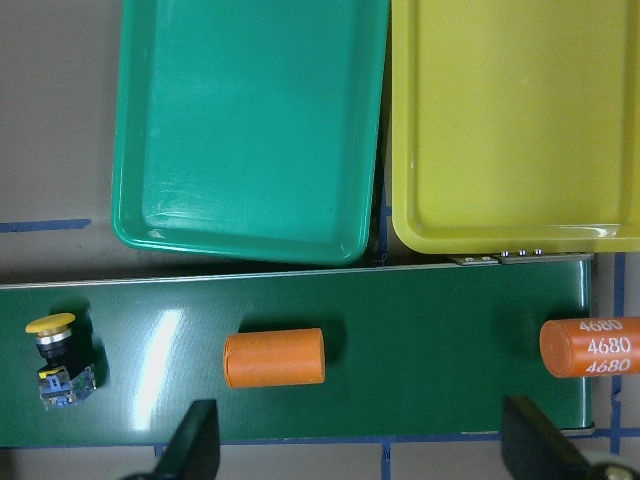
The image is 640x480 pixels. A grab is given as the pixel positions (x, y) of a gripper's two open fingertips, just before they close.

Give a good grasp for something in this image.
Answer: [[57, 308], [75, 405]]

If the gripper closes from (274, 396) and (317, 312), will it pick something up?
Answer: Yes

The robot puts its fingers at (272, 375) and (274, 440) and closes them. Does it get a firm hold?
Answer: No

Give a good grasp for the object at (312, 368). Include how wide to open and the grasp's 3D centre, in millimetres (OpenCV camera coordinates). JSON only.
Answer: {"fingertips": [[274, 317], [279, 392]], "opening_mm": 66, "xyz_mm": [-39, 100, 406]}

